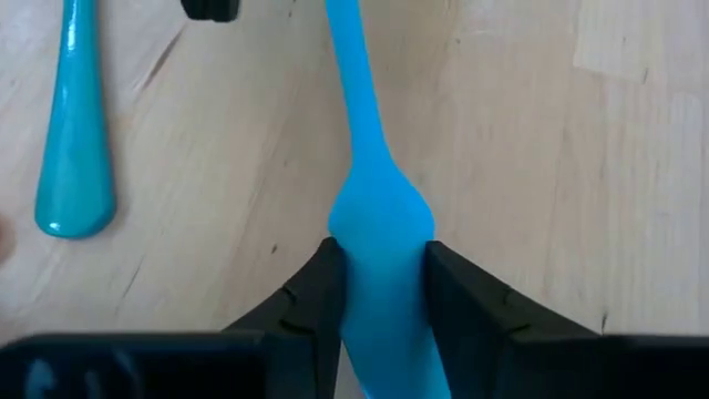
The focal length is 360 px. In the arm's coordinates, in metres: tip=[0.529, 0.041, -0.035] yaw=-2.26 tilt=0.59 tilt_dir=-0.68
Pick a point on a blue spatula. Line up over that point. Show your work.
Blue spatula: pixel (377, 222)
Going straight down, the gripper lands at: (387, 259)
Gap right in the image: about -0.003 m
Gap up in the image: about 0.009 m
Image right, in the arm's axes = (cos(yaw), sin(yaw)) = (cos(-2.26), sin(-2.26)) = (-0.636, -0.772)
Image up, in the arm's axes = (-sin(yaw), cos(yaw)) = (0.772, -0.636)
Move = gap right * image right + gap up * image up = -0.003 * (-0.636, -0.772) + 0.009 * (0.772, -0.636) = (0.009, -0.003) m
Target = tip + move = (0.529, 0.041) + (0.009, -0.003) = (0.538, 0.038) m
Distance to move = sqrt(0.009^2 + (-0.003)^2) = 0.009 m
Already lined up (within 0.02 m)? 0.009 < 0.02, so yes
